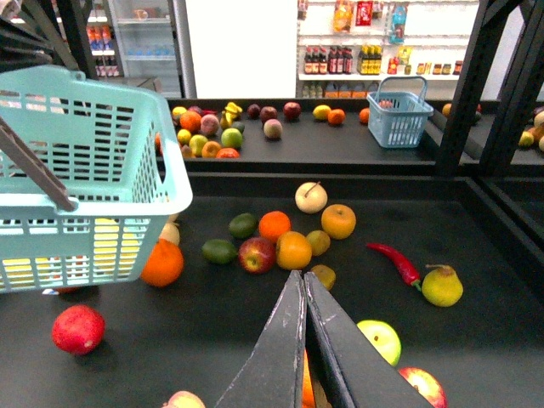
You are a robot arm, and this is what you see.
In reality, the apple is 8.0 cm wide.
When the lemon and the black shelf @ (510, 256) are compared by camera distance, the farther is the black shelf.
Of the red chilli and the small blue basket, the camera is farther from the small blue basket.
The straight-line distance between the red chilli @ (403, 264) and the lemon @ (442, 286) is 10.6 cm.
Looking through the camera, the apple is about 71.6 cm away.
